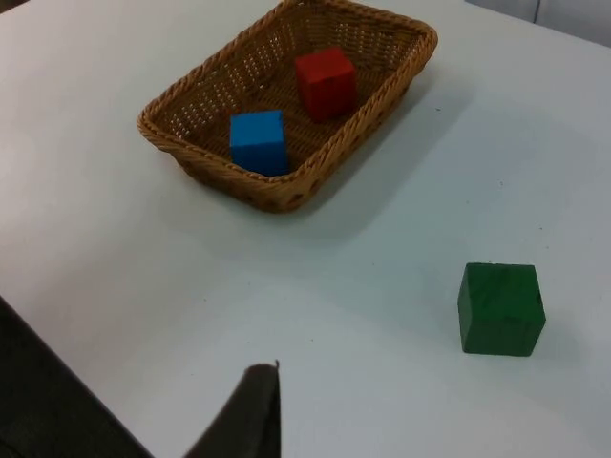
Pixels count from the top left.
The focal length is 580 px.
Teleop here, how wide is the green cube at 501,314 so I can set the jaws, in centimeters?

6.3

